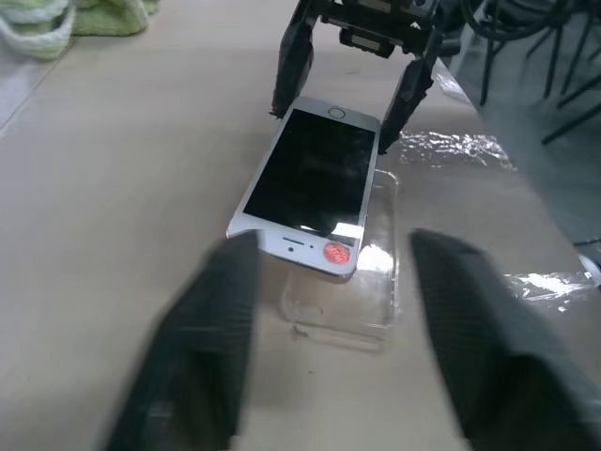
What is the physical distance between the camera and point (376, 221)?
0.230 meters

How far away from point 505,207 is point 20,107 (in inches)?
13.73

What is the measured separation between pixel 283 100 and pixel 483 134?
0.585 feet

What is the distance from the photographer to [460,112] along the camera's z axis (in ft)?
1.061

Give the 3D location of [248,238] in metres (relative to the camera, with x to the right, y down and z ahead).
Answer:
(-0.014, 0.003, 0.103)

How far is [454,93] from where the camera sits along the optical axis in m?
0.347

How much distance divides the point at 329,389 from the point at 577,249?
17.8cm

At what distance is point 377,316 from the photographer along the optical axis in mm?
183

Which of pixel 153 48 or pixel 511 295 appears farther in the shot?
pixel 153 48

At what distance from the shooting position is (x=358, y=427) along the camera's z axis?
5.72 inches

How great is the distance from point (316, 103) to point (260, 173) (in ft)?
0.220

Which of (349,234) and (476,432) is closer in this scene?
(476,432)

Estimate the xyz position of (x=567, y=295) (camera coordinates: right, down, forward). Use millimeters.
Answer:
(146, 38, 199)

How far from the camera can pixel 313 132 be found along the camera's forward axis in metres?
0.211

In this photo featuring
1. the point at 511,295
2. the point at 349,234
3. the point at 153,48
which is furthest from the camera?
the point at 153,48

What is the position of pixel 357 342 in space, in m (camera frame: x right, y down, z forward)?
(0.026, 0.054, 0.173)

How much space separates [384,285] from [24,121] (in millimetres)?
269

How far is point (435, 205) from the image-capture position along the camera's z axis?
242 millimetres

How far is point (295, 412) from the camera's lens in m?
0.149

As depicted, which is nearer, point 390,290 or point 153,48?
point 390,290

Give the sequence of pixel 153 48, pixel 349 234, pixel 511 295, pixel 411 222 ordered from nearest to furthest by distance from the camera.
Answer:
pixel 511 295 < pixel 349 234 < pixel 411 222 < pixel 153 48

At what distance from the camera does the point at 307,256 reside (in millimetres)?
161

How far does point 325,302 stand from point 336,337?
0.020 meters
